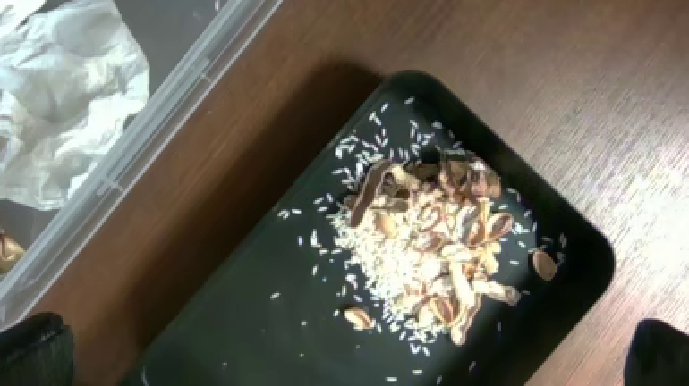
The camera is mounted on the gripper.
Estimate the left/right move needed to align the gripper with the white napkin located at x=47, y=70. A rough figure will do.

Left: 17 cm

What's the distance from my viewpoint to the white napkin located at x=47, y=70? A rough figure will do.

32 cm

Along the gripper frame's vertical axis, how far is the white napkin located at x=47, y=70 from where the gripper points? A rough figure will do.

Down: 3 cm

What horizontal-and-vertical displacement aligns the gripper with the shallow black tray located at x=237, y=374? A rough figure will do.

Left: 7 cm and down: 22 cm

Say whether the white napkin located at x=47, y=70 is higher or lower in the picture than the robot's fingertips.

Higher

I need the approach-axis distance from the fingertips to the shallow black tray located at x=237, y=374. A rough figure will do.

20 cm

